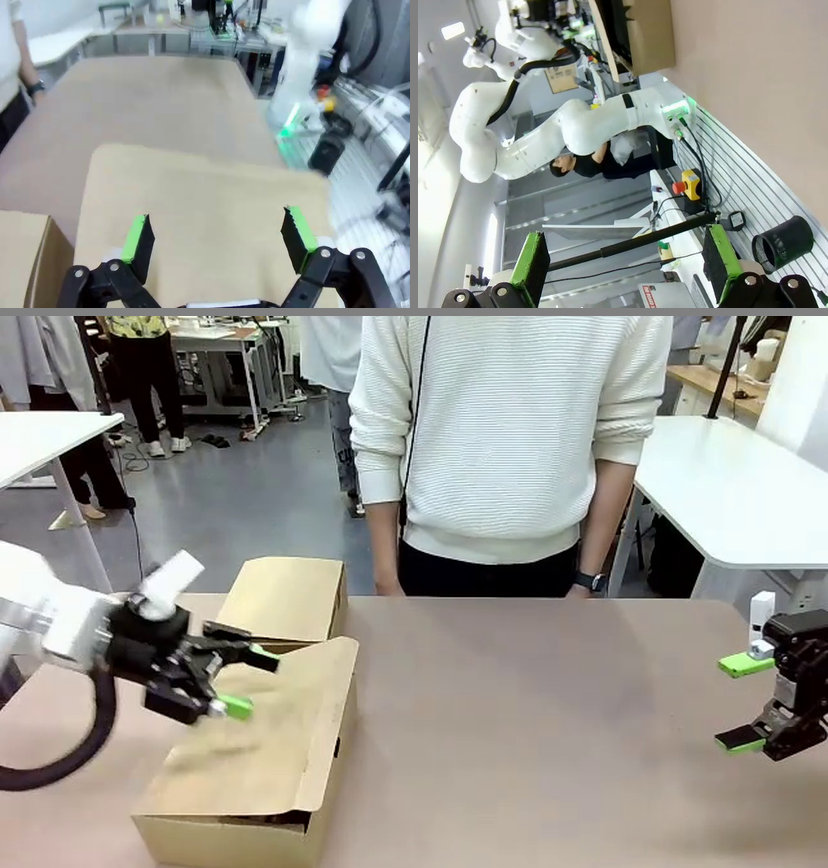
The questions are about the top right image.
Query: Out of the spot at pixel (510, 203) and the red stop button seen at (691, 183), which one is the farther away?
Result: The spot at pixel (510, 203).
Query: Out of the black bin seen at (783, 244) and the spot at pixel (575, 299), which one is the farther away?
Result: The spot at pixel (575, 299).
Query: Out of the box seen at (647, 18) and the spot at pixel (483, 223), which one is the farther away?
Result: The spot at pixel (483, 223).
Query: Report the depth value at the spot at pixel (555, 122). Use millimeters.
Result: 808 mm.
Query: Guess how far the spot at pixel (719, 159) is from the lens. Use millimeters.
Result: 758 mm.
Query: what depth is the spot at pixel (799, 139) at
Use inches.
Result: 9.9 in.
